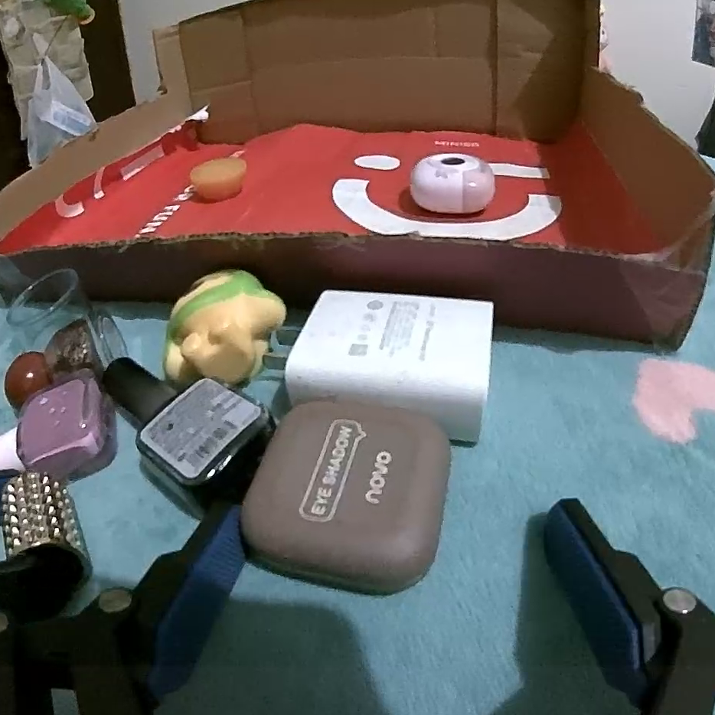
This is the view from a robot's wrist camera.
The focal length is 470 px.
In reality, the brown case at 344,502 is 5 cm wide.
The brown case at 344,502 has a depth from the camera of 10 cm.
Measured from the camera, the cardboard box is 31 cm away.
